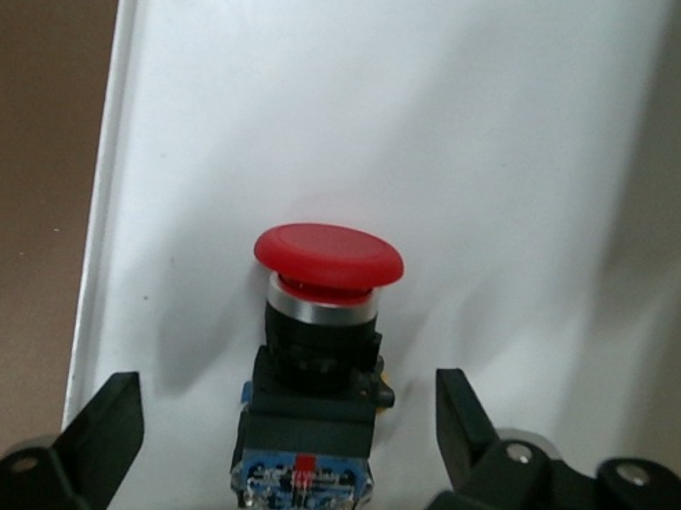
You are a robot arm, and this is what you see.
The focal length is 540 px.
**If I wanted my jaws lined up with the drawer at column 459, row 64, how far would I slide sideways?**
5.0 cm right

**Exercise: find the lateral displacement from the fingertips to the button at column 308, row 389.**
0.7 cm right

**camera to the drawer at column 459, row 64 distance pls**
15.3 cm

